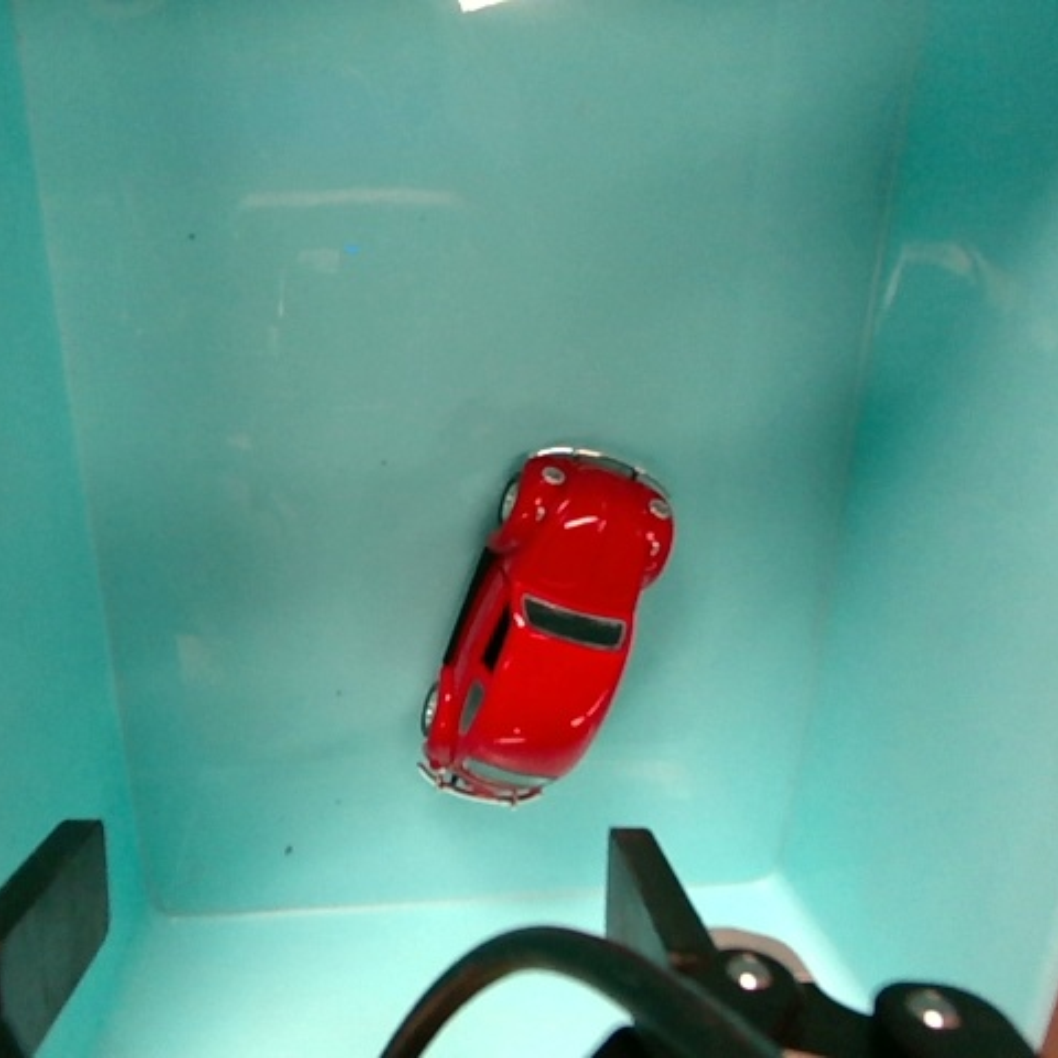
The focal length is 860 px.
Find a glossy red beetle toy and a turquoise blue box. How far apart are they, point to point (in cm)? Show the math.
Glossy red beetle toy: pixel (583, 538), depth ~ 22.9 cm
Turquoise blue box: pixel (166, 318), depth ~ 22.4 cm
Gap in the image plane ~ 12.5 cm
Depth gap = 22.9 - 22.4 = 0.5 cm
Distance = sqrt(gap in the image plane**2 + depth gap**2) = sqrt(12.5**2 + 0.5**2) = 12.5 cm
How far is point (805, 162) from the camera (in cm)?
22.0
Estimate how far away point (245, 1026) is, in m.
0.255
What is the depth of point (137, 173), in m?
0.211
